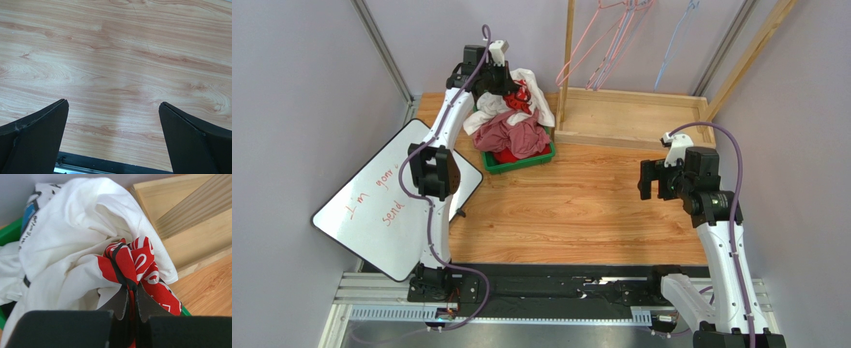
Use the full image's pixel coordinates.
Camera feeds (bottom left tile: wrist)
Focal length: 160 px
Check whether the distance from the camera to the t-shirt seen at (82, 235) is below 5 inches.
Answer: No.
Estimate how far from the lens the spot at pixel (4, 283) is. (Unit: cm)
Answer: Close to 26.1 centimetres.
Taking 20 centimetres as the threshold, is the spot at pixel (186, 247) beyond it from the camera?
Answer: Yes.
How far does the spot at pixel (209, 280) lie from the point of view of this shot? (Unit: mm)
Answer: That's 417 millimetres.
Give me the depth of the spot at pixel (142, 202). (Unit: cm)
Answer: Somewhere near 34.5 centimetres.
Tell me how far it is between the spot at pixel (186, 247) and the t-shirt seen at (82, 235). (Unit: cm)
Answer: approx 32.5 centimetres
